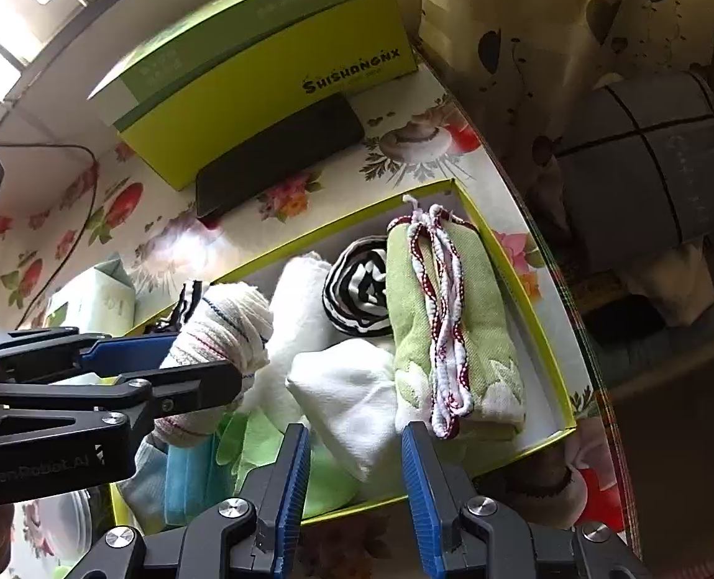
Assess if the spot at (519, 426) is at a larger distance from the camera than the spot at (608, 312). Return a boolean. false
Please tell me the depth of the spot at (330, 118) as seen from the camera. [inches] 12.3 inches
Given the spot at (24, 307) and the spot at (220, 409), return the one closer to the camera. the spot at (220, 409)
I want to know how far the spot at (571, 391) is from the camera. [inches] 6.6 inches
How far is the spot at (239, 540) from where the picture was taken? [inches] 2.6 inches
Estimate the real-world distance between the spot at (239, 540) and the spot at (220, 409). [inches] 3.8 inches
